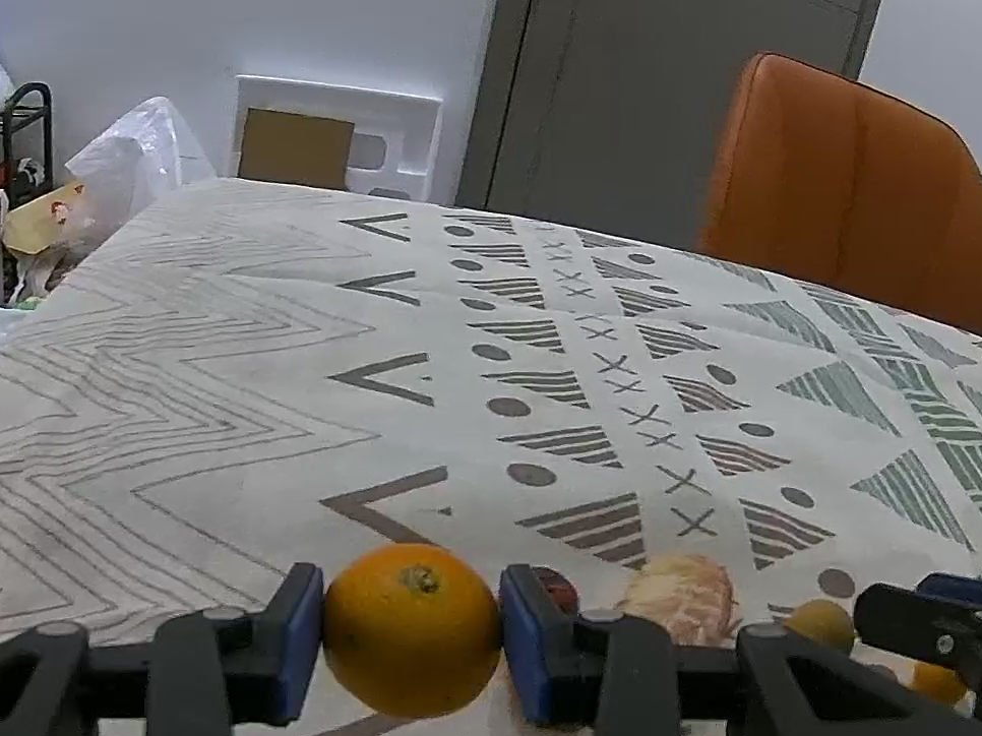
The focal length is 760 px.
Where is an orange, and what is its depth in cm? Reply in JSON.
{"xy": [409, 620], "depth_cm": 12.7}
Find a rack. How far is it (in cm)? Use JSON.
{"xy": [18, 115], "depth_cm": 146.7}
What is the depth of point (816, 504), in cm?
29.5
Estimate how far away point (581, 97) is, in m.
1.558
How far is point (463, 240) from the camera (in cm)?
45.8
